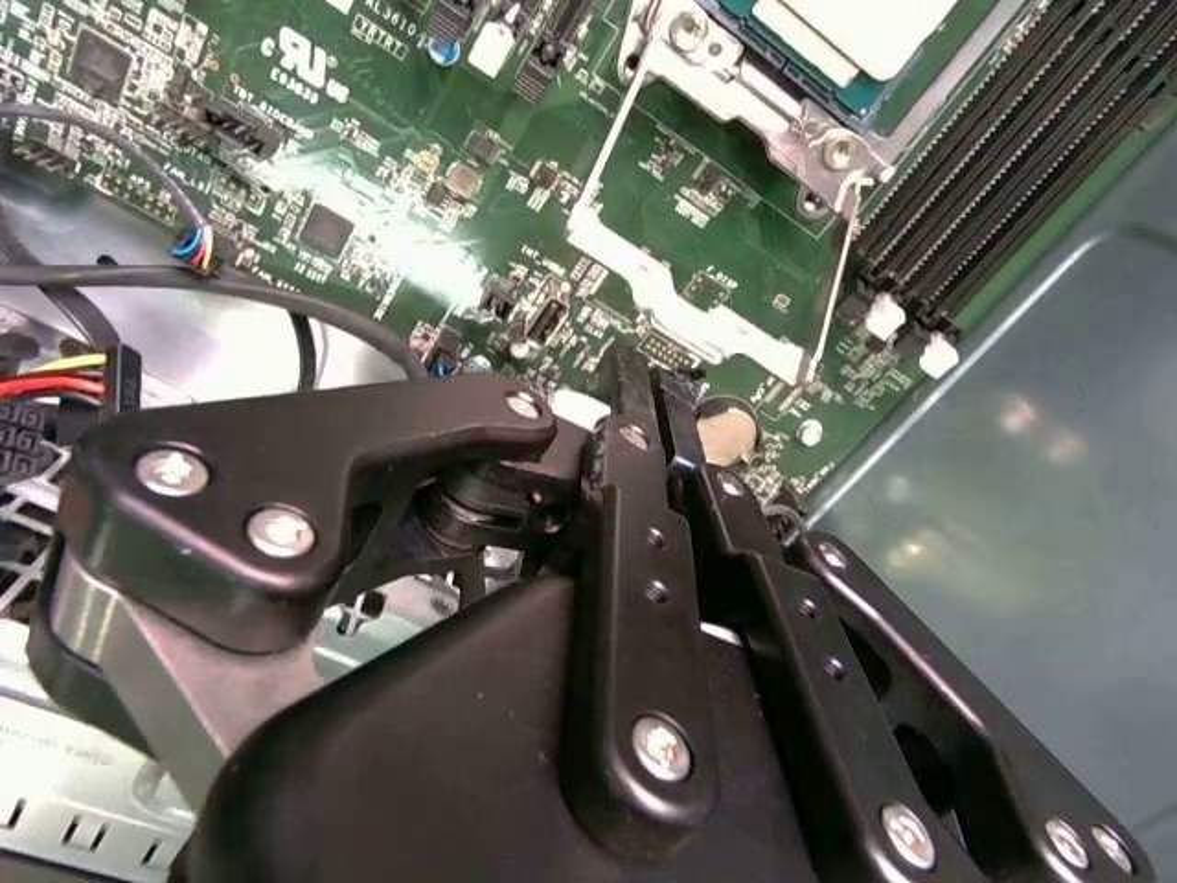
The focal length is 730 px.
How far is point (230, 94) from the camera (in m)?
0.168
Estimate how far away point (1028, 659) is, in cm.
15.8
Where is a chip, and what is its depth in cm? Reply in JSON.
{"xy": [100, 65], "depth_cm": 16.3}
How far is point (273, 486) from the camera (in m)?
0.072
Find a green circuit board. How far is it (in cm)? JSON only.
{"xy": [418, 188], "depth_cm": 18.1}
